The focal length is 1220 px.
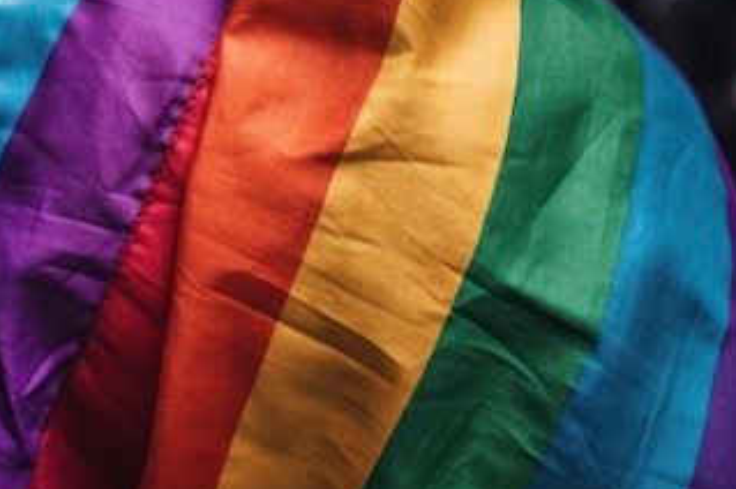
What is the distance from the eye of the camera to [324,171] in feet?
3.38

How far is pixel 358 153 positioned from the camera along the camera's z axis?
3.41 ft

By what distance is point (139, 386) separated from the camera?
1.03 metres

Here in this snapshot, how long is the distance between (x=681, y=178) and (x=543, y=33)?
198 millimetres

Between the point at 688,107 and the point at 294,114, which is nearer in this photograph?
the point at 294,114

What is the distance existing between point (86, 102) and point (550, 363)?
46cm

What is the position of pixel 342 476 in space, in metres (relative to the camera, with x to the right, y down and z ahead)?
(-0.02, 0.20, 1.05)

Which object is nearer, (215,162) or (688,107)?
(215,162)

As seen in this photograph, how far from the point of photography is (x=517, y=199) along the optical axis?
1.10m

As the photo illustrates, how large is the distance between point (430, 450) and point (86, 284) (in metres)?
0.33

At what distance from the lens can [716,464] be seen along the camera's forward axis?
1.11 metres

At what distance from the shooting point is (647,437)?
110 cm

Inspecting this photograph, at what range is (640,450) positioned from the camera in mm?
1099

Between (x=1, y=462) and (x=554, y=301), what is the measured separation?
1.61ft

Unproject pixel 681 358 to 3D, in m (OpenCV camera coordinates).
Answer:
(0.28, 0.10, 1.13)

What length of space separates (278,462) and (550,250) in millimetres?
305

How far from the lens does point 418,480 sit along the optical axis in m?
1.07

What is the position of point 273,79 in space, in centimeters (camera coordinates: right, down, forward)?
(-8, -14, 104)

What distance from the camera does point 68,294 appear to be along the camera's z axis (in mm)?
1015

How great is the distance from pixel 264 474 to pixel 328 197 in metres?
0.24
